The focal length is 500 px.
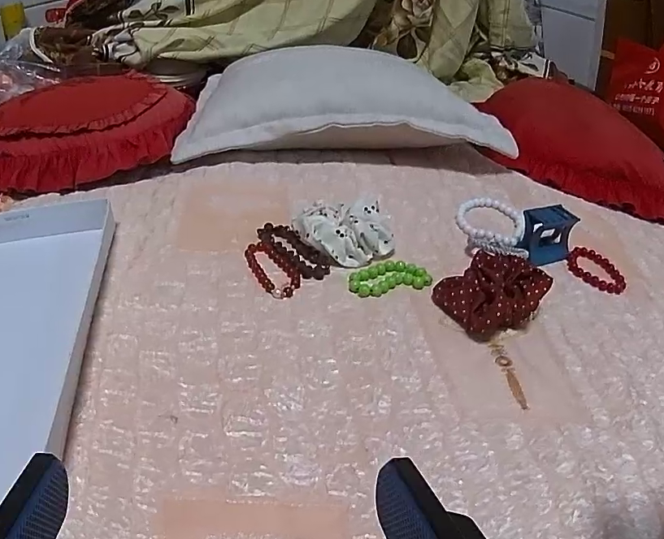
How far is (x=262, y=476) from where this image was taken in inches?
9.99

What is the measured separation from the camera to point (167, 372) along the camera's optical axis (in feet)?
1.019

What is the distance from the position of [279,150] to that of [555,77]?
34.28 inches

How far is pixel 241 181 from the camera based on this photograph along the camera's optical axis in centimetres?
55.2

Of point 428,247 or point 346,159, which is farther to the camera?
point 346,159

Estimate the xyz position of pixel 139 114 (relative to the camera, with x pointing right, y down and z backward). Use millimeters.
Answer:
(-226, -199, -563)

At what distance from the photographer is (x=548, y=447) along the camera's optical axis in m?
0.288

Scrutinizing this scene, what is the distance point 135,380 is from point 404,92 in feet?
1.540

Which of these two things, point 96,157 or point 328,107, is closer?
point 96,157

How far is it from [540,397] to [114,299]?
330 mm

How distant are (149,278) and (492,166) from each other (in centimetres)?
46.7

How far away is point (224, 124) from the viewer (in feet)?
1.898

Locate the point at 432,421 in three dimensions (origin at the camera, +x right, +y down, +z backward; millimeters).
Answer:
(66, 92, -299)

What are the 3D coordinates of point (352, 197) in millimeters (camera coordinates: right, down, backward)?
(23, -78, -539)

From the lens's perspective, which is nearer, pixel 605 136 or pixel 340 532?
pixel 340 532

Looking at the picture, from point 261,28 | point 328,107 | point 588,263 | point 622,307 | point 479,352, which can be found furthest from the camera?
point 261,28

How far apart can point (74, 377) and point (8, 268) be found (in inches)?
7.40

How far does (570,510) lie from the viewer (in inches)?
9.79

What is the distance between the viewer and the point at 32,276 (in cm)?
38.5

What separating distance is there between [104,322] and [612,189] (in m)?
0.645

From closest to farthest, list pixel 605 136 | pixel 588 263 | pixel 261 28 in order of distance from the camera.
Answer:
pixel 588 263
pixel 605 136
pixel 261 28

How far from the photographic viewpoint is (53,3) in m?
1.024

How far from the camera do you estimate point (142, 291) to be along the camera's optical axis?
378 millimetres
